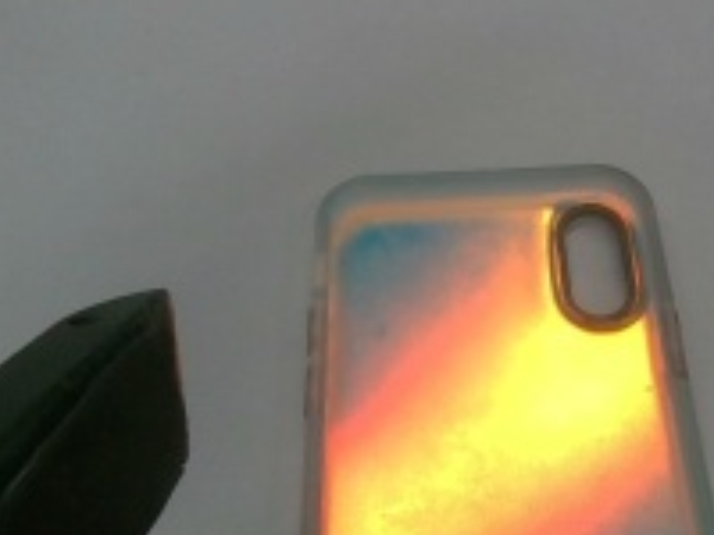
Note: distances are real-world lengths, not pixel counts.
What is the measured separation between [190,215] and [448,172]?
0.205 feet

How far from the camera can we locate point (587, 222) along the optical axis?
7.07 inches

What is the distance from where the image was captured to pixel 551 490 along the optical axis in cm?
14.9

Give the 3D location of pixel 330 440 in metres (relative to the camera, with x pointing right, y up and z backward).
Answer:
(-0.005, -0.035, -0.159)

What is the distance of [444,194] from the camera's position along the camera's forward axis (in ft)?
0.61

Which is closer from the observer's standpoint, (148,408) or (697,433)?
(148,408)

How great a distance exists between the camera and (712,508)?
14.4 centimetres

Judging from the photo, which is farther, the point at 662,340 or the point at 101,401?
the point at 662,340

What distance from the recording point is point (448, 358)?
165mm

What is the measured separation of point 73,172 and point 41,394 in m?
0.14

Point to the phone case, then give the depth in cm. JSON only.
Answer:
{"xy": [505, 447], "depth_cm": 15.4}

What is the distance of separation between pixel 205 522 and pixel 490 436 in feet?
0.19

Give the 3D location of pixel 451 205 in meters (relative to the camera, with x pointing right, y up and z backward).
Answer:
(0.023, 0.015, -0.185)

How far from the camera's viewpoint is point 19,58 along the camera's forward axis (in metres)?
0.22

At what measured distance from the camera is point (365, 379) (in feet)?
0.54

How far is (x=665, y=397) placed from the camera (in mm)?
156

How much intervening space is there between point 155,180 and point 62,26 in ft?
0.21

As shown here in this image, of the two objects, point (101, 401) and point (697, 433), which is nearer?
point (101, 401)
